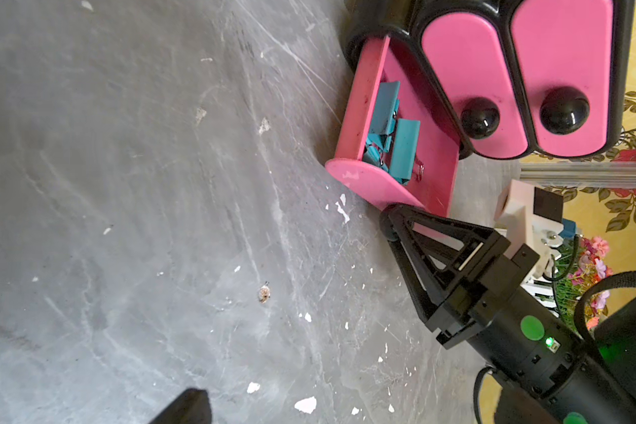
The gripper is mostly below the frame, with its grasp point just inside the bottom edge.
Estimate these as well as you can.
Along the gripper's pointing direction, the black knob at pixel (566, 104) lies ahead of the fingertips by 0.162 metres.
With the gripper as reference, the black knob at pixel (566, 104) sits to the right.
